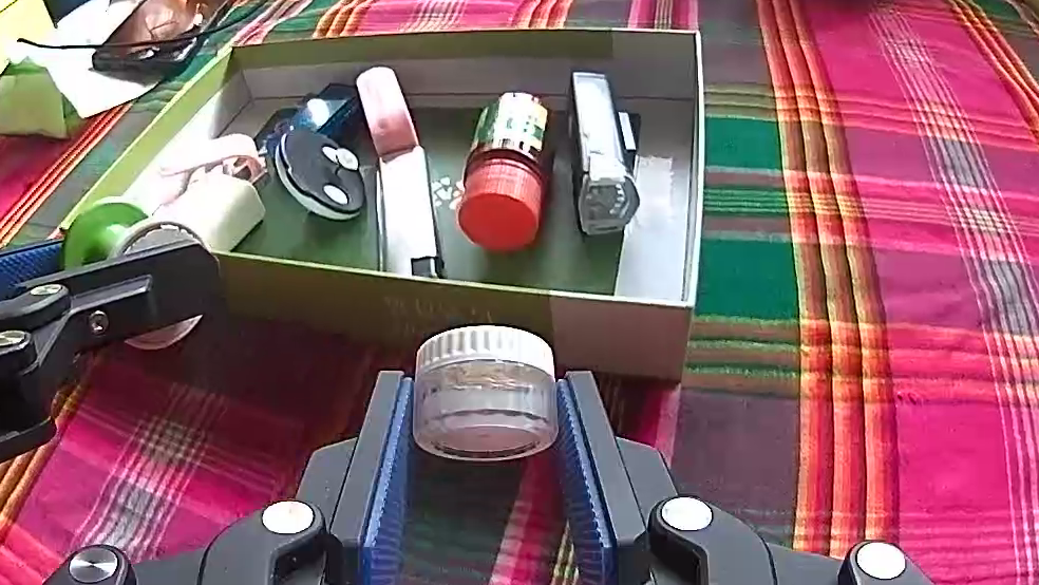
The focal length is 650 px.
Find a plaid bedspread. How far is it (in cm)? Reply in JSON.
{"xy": [965, 342], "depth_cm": 16.5}
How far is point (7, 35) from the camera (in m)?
0.52
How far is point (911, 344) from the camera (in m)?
0.17
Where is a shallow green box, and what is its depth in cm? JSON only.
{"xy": [614, 300], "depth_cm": 16.2}
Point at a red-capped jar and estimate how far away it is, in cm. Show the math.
Location: (508, 166)
Edge pixels: (466, 164), (547, 179)
Size in the image = √((547 - 466)² + (179 - 164)²) = 82 px
Physical size ≈ 2.9 cm
Depth = focal length · physical size / size in the image = 650 · 2.9 / 82 = 23.0 cm
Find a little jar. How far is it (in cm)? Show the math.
Location: (484, 399)
Edge pixels: (414, 392), (553, 392)
Size in the image = 553 - 414 = 139 px
Physical size ≈ 2.5 cm
Depth = focal length · physical size / size in the image = 650 · 2.5 / 139 = 11.7 cm
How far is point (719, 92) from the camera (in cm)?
28.3
